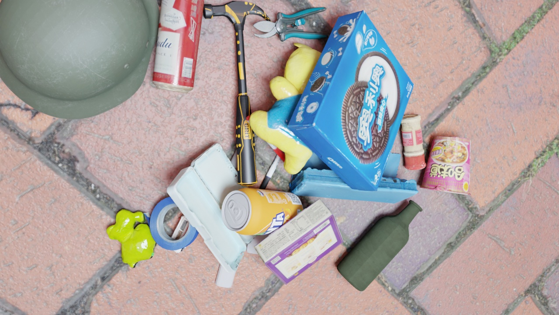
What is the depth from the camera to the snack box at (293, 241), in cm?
73.4
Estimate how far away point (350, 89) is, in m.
0.653
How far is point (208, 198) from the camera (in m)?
0.683
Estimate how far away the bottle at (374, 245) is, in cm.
81.3
